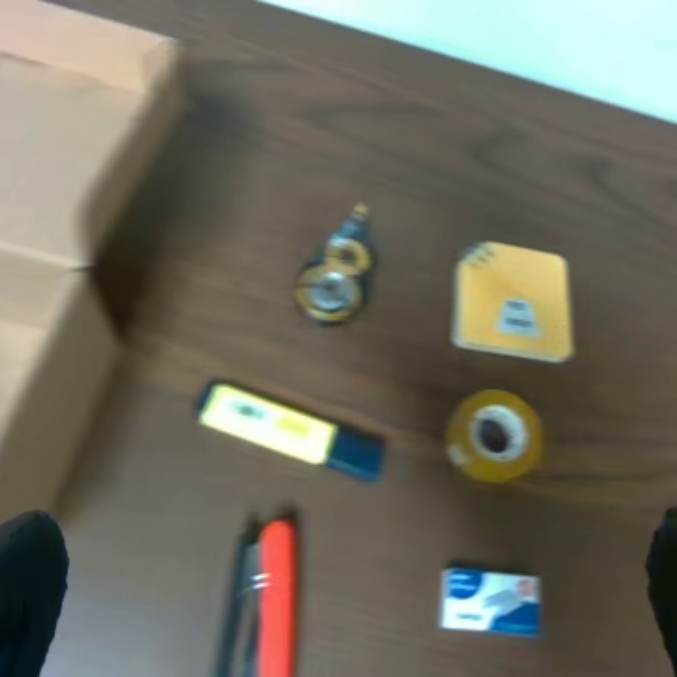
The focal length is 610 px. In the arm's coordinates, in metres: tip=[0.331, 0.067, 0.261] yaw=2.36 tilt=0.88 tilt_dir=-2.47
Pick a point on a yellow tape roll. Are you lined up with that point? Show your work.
Yellow tape roll: pixel (493, 431)
Spot straight below the gripper: (285, 605)
Offset right in the picture ≈ 0.123 m
Offset up in the picture ≈ 0.100 m
Picture right, in the arm's axes = (cos(yaw), sin(yaw)) = (cos(2.36), sin(2.36)) = (-0.710, 0.704)
Picture up, in the arm's axes = (-sin(yaw), cos(yaw)) = (-0.704, -0.710)
Move = offset right · picture right + offset up · picture up = 0.123 · (-0.710, 0.704) + 0.100 · (-0.704, -0.710) = (-0.158, 0.016) m
New position = tip + move = (0.331, 0.067) + (-0.158, 0.016) = (0.173, 0.083) m
Length of the move = √((-0.158)² + 0.016²) = 0.159 m
Lined up (within 0.02 m)? 0.159 ≥ 0.02, so no
